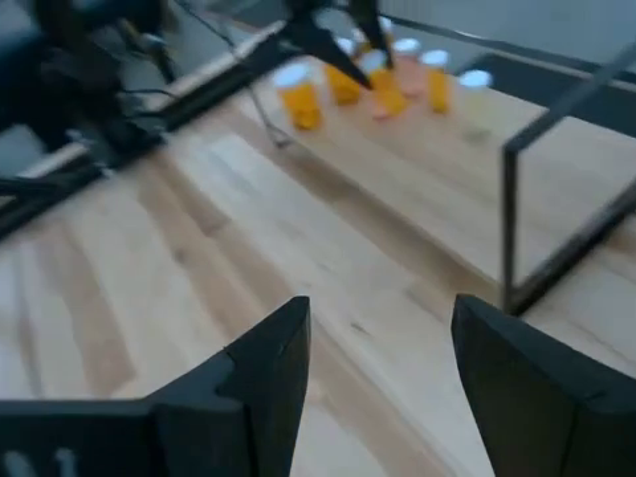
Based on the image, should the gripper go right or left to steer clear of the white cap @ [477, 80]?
left
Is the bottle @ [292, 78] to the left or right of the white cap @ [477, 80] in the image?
left
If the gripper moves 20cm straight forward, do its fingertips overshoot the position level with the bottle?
no
